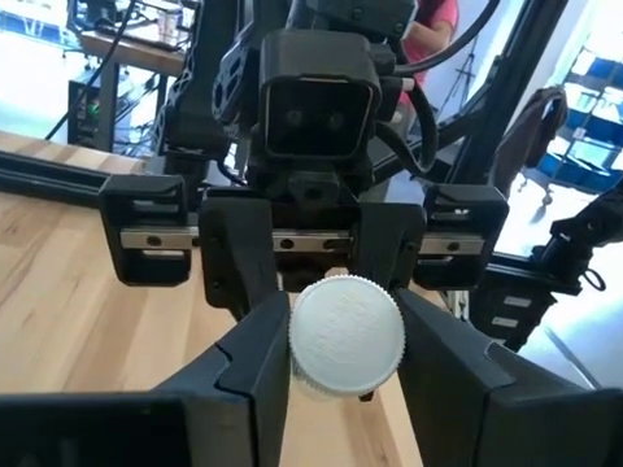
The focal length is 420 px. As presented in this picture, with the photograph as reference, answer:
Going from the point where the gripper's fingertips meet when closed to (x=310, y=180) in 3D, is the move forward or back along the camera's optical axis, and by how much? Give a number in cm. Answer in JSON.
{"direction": "forward", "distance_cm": 7.7}

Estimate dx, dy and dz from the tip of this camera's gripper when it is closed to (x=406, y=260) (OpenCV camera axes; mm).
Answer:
(34, -9, 72)

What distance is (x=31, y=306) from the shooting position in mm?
352

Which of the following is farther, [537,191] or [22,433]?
[537,191]

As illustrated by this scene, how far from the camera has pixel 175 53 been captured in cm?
170.1

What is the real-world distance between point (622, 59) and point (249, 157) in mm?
4662

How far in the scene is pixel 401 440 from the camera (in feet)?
1.12

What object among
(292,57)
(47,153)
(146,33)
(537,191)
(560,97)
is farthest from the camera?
(537,191)

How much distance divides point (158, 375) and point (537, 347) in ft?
7.12

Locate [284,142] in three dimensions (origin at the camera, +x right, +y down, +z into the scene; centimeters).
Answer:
(-1.2, -3.9, 18.1)

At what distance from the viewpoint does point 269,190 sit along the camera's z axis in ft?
0.63

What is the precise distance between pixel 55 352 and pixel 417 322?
0.33 meters

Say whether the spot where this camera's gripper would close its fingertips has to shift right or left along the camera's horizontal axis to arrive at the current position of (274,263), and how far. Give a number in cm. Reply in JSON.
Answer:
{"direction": "left", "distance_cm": 2.2}

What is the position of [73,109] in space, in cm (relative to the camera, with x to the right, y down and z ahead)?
(-127.0, -66.1, 219.7)

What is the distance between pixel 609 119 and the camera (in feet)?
12.17

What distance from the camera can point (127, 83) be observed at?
1.80 metres

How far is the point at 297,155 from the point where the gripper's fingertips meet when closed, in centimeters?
9.6

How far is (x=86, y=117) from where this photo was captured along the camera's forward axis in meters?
2.20

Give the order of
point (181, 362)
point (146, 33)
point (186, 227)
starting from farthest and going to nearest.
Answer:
point (146, 33)
point (181, 362)
point (186, 227)

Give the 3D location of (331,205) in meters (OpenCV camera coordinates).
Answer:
(0.009, -0.013, 0.191)

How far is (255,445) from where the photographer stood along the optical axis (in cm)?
6.2

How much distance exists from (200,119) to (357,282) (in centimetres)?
43.2

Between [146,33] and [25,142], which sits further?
[146,33]

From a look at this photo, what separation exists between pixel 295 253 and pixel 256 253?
1.24 inches

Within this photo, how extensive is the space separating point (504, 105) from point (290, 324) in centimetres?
51.2

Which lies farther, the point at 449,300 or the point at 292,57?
the point at 449,300

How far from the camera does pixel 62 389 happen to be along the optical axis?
0.29 meters
